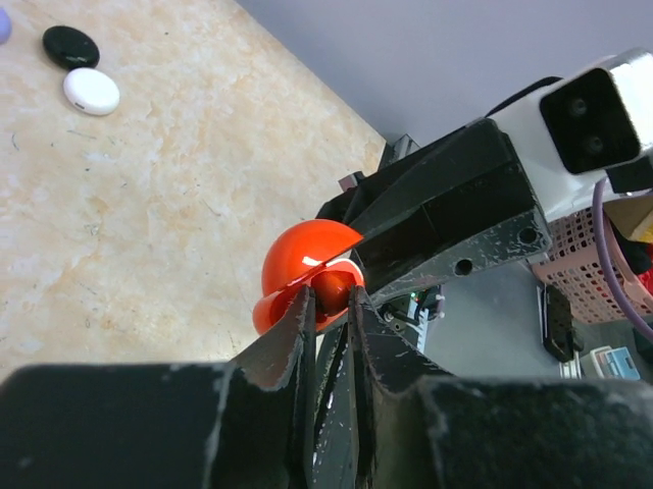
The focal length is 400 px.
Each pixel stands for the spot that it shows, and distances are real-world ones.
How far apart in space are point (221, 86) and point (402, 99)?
1.116 ft

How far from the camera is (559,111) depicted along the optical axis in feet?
0.59

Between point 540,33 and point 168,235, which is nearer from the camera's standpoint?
point 168,235

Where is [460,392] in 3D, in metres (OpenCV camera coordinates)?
(0.011, 0.012, 0.033)

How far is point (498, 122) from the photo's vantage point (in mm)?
201

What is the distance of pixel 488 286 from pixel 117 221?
2.066 ft

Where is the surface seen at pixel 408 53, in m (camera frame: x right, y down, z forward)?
(0.128, -0.320, 0.660)

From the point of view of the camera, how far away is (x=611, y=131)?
0.16 metres

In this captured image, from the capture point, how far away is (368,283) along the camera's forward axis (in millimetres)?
194

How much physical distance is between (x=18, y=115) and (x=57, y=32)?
102 millimetres

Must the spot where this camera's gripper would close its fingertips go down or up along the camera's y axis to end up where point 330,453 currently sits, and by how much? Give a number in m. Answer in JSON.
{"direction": "down", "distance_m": 0.202}

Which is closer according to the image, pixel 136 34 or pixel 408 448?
pixel 408 448

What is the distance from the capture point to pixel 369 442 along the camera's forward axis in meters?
0.06

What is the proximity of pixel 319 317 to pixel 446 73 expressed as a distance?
0.64 meters

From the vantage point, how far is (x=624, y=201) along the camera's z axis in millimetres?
735

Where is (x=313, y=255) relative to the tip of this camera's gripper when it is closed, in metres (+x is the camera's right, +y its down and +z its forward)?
(-0.007, -0.016, -0.007)

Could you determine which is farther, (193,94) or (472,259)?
(193,94)

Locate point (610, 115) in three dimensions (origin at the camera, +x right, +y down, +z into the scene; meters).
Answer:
(0.113, -0.053, 0.160)

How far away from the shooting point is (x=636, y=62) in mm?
153

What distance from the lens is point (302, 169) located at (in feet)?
1.85

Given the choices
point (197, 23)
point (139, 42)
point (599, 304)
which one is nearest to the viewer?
point (139, 42)

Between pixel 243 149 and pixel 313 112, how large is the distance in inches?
6.68

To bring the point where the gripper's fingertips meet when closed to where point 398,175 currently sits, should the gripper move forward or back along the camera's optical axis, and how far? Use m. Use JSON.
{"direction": "forward", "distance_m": 0.059}

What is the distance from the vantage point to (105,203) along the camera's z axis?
37.6 centimetres

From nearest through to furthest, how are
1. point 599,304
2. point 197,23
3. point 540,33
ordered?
point 197,23, point 540,33, point 599,304

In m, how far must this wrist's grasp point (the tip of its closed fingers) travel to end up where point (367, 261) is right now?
0.09

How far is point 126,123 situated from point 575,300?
923 millimetres
